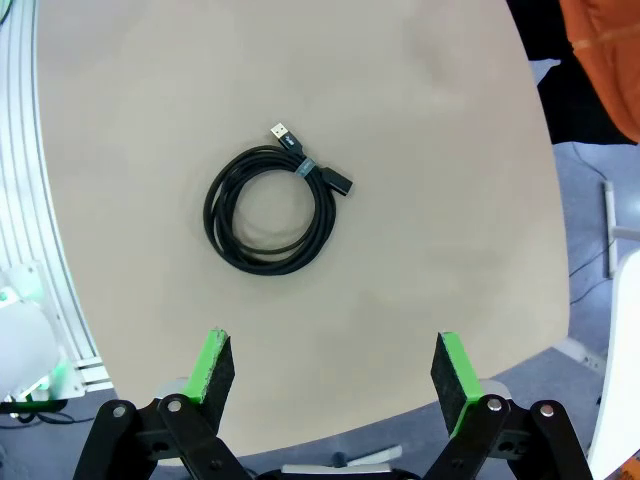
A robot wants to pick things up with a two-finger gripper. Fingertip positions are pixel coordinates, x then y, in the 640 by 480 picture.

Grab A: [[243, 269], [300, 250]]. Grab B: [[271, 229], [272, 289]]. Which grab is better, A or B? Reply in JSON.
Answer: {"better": "B", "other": "too_narrow"}

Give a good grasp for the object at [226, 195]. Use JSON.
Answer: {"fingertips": [[198, 229], [247, 215]]}

